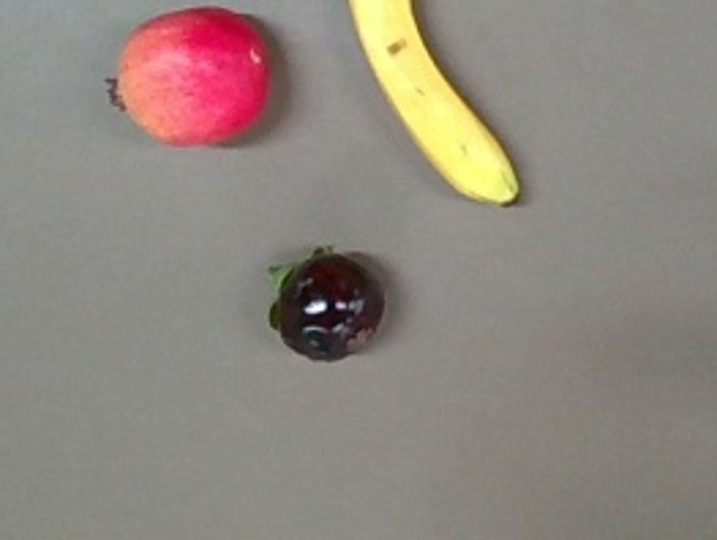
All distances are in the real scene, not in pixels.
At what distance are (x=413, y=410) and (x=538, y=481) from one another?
0.088 meters

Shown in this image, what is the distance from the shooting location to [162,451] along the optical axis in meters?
0.677

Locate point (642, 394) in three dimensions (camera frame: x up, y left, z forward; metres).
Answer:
(-0.074, -0.169, 0.617)

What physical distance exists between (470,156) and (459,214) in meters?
0.050

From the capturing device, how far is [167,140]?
1.902ft

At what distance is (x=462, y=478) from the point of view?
647 mm

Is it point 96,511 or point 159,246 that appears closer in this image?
point 159,246

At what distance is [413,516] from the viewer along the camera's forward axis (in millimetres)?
658

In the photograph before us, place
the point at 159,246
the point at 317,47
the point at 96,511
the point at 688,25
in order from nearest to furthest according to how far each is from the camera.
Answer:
the point at 688,25 < the point at 317,47 < the point at 159,246 < the point at 96,511

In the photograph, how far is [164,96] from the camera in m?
0.556

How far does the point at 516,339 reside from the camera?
2.045 feet

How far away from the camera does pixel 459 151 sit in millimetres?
572

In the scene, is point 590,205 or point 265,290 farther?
point 265,290

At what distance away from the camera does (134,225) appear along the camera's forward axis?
25.55 inches

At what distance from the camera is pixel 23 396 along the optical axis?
0.684 m

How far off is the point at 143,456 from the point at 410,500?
16.8 cm

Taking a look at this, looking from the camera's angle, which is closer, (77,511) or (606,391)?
(606,391)

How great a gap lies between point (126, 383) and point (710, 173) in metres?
0.373

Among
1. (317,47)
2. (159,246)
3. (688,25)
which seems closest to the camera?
(688,25)

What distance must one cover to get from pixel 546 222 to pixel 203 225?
0.203 m

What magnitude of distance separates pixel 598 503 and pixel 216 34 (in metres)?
0.352

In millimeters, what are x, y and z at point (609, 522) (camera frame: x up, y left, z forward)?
(-154, -153, 637)

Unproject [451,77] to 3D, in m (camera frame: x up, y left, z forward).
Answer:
(0.110, -0.053, 0.598)
